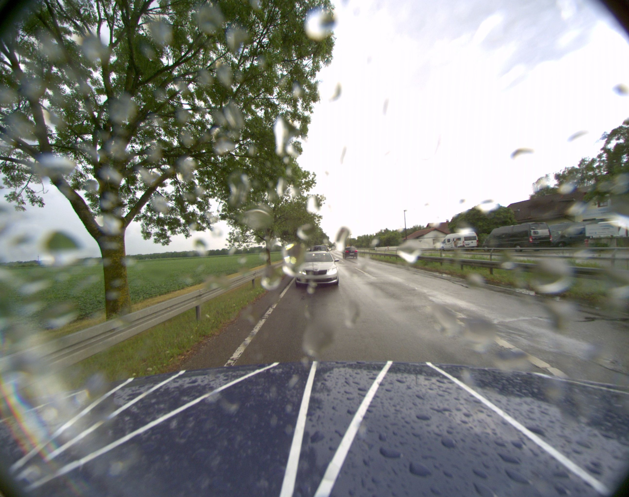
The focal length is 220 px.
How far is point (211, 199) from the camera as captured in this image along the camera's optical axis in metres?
11.4

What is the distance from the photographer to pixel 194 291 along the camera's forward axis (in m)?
15.7

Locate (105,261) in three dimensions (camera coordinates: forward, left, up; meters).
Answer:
(6.17, 5.86, -0.30)

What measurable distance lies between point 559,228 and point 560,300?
26.5 m

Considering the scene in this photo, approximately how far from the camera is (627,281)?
5266 mm

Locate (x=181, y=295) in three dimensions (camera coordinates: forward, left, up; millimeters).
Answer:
(14575, 8860, -2916)

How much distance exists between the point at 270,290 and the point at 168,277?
937 inches

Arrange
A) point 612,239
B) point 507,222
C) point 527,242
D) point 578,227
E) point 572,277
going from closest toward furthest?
point 572,277
point 612,239
point 527,242
point 578,227
point 507,222

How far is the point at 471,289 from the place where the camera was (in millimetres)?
10432

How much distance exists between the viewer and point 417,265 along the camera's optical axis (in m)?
15.7

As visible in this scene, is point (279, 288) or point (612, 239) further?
point (612, 239)

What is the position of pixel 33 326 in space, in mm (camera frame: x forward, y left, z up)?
(9610, 12299, -3290)

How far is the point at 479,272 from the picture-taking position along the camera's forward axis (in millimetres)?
11966

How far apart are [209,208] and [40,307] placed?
1229cm

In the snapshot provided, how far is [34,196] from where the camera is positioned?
7386mm

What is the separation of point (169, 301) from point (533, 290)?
643 inches

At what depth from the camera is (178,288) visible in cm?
1779

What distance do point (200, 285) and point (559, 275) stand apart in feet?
69.0

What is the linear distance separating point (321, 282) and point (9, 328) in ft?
42.8

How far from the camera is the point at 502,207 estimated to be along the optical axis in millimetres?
31664

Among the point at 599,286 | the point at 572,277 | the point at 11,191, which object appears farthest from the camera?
the point at 11,191

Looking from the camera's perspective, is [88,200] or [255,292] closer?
[255,292]

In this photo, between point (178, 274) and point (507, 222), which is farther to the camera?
point (507, 222)
